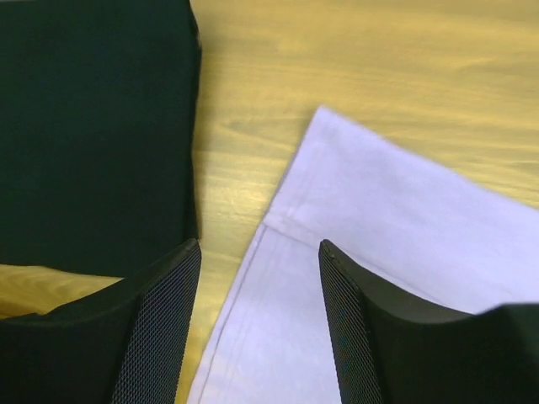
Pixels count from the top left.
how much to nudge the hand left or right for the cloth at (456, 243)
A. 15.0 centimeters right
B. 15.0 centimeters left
A
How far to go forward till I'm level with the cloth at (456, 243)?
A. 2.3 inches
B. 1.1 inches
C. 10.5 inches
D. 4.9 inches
A
